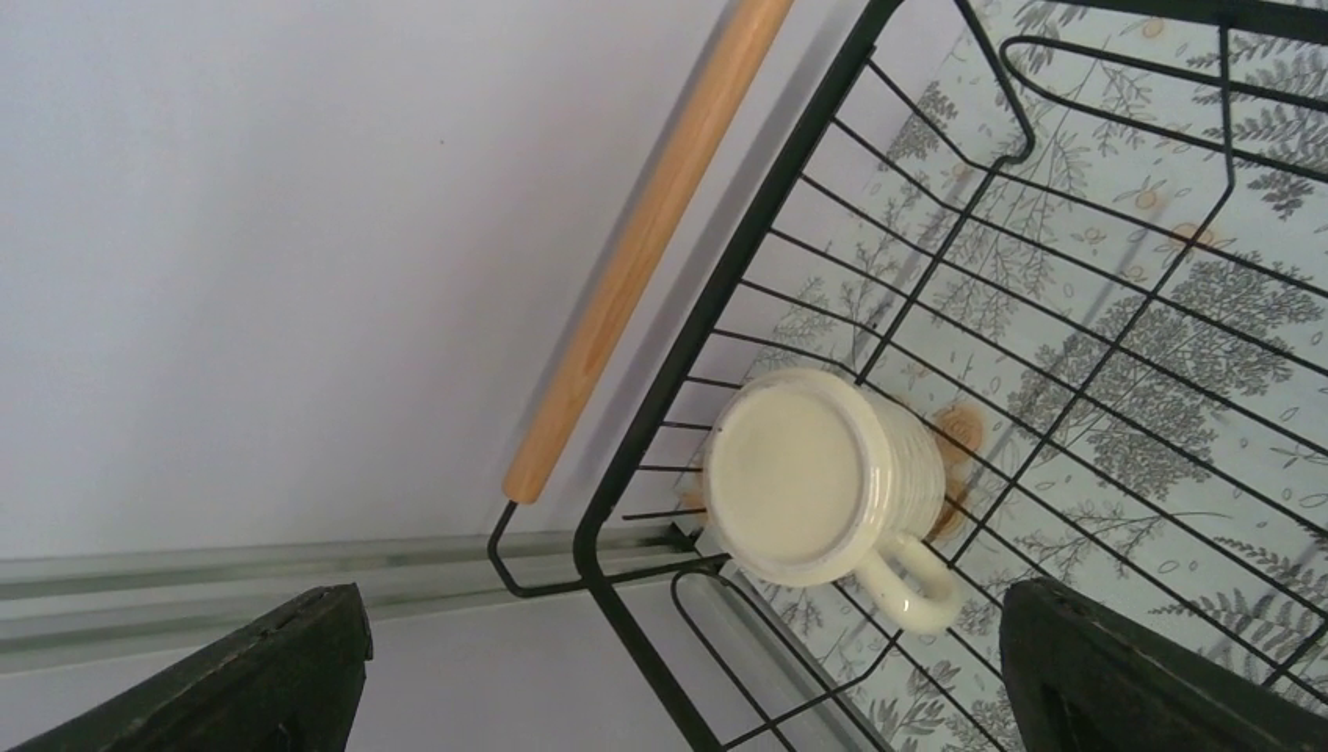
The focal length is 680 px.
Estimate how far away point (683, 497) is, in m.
0.486
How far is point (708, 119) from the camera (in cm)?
26.1
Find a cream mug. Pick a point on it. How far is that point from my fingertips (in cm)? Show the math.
Where the fingertips would meet: pixel (679, 619), depth ≈ 9.5 cm
Cream mug: pixel (822, 478), depth ≈ 30.6 cm
Forward = object depth - fingertip depth = 30.6 - 9.5 = 21.1 cm
Right of the fingertips ≈ 6.9 cm
Down from the fingertips ≈ 1.3 cm
Total distance = √(forward² + right² + down²) = √(21.1² + 6.9² + 1.3²) = 22.2 cm
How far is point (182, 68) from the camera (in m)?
0.203
